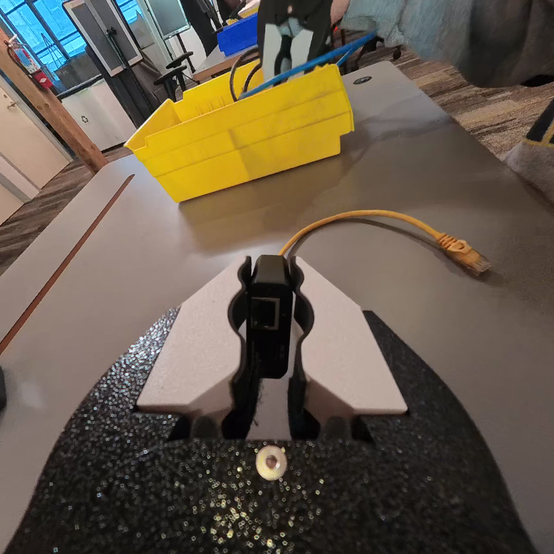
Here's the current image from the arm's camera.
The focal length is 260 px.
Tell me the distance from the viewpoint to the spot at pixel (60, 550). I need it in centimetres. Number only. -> 3.7
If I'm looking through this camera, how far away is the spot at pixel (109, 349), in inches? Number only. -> 10.0
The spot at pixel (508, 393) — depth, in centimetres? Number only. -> 14.4
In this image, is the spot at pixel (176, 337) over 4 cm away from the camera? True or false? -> True
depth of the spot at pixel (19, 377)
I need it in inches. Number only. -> 10.4
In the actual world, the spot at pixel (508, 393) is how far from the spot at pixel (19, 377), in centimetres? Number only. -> 42.5
